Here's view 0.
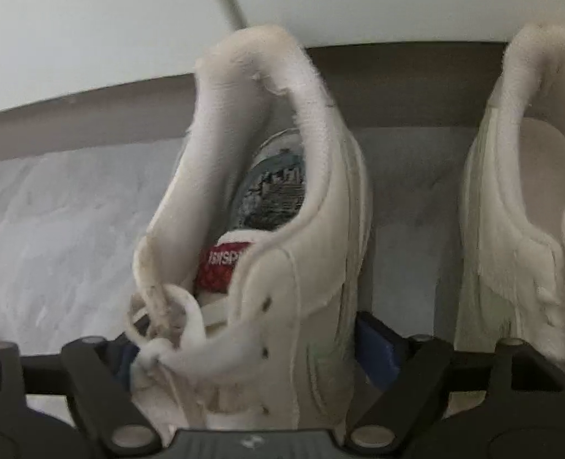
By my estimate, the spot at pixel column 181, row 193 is 0.135 m from the camera.
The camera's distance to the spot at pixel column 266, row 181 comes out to 0.145 m.
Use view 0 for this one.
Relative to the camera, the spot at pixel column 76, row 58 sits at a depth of 0.199 m.
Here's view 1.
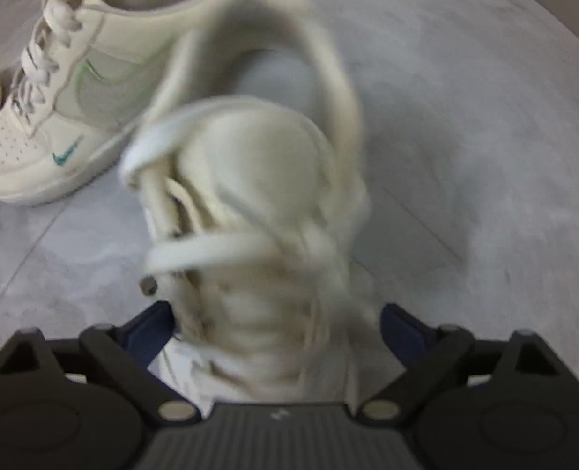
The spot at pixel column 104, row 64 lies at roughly 0.162 m from the camera.
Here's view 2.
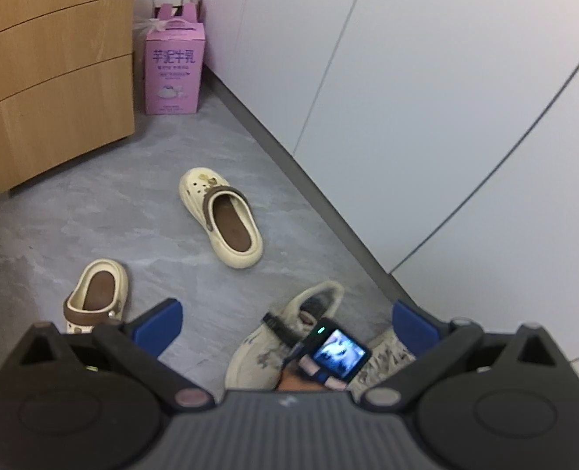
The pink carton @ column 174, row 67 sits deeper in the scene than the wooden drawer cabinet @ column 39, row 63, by 0.332 m.
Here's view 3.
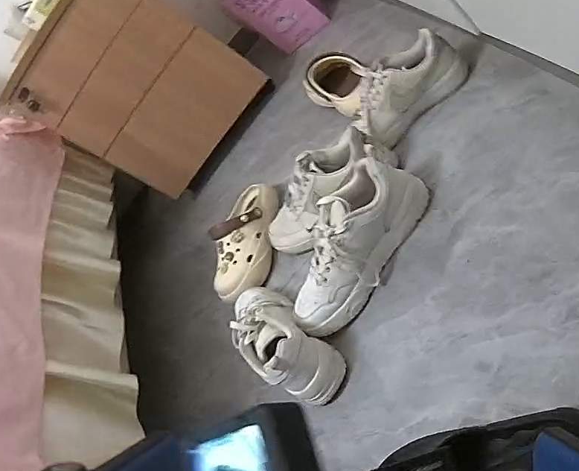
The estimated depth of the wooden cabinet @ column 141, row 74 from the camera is 1.255 m.
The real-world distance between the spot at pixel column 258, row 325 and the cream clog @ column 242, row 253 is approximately 0.232 m.
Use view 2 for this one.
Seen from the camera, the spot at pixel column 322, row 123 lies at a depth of 0.641 m.
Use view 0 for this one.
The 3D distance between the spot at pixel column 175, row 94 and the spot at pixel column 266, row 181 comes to 0.142 m.
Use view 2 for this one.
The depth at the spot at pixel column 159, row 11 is 0.686 m.
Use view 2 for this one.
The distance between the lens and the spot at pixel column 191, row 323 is 0.587 m.
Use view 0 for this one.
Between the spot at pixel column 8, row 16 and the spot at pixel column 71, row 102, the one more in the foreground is the spot at pixel column 8, row 16.
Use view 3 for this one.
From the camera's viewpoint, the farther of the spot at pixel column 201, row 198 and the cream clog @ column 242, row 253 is the spot at pixel column 201, row 198.
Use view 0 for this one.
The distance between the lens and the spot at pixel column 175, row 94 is 0.251 m.
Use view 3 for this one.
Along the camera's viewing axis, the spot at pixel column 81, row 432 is 0.759 m out.
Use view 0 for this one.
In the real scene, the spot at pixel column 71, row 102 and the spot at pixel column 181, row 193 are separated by 0.191 m, point to point.
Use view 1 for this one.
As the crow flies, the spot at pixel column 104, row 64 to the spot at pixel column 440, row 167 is 0.219 m.
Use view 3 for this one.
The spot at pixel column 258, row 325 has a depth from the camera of 0.833 m.
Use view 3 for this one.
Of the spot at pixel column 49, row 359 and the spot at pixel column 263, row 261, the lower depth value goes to the spot at pixel column 49, row 359.
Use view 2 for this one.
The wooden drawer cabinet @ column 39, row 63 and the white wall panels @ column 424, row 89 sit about 0.684 m from each other.
